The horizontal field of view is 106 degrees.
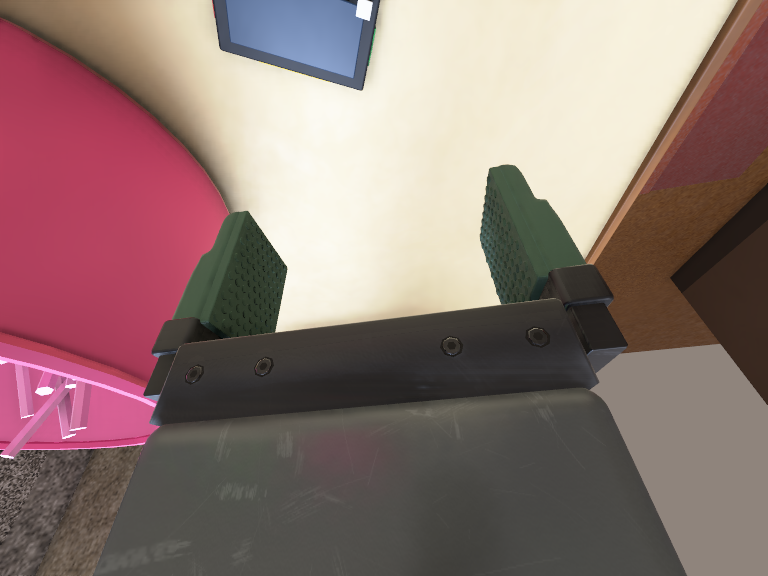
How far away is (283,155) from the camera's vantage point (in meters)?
0.302

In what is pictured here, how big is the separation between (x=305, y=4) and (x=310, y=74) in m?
0.042

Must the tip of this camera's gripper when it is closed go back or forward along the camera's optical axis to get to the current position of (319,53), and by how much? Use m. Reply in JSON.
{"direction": "forward", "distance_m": 0.093}

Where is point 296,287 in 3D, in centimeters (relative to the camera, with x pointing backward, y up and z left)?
(-49.0, 0.1, 14.7)

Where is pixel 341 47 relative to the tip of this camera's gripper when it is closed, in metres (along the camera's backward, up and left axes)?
(-0.090, 0.153, 0.027)

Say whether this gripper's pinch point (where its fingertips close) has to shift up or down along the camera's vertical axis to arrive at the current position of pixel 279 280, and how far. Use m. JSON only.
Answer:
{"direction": "down", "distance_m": 0.024}

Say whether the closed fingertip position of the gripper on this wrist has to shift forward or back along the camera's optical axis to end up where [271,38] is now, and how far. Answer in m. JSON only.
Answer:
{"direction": "forward", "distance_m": 0.085}

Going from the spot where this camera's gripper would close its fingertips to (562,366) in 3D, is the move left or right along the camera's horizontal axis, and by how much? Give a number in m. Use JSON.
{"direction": "right", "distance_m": 0.040}

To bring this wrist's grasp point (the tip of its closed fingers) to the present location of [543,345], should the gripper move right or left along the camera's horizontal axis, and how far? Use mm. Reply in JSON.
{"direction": "right", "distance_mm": 38}

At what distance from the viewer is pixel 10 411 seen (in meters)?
0.350

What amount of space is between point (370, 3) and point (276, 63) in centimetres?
8.2

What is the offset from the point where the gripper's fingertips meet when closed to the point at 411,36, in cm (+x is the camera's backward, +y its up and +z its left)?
(-9.9, 16.8, -2.7)

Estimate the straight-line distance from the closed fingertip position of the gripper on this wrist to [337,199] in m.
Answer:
0.239

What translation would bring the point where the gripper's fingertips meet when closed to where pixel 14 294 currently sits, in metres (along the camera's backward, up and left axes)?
(-0.022, -0.031, 0.186)

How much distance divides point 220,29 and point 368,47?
106mm

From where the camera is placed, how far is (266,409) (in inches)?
2.44

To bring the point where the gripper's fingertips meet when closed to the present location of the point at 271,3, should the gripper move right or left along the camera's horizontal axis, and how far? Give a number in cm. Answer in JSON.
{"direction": "left", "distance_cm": 7.1}

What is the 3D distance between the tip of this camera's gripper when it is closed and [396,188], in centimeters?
23.0

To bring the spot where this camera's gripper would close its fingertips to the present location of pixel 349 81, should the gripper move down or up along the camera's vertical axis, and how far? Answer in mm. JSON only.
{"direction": "up", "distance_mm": 141}

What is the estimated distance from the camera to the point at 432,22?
0.221 metres
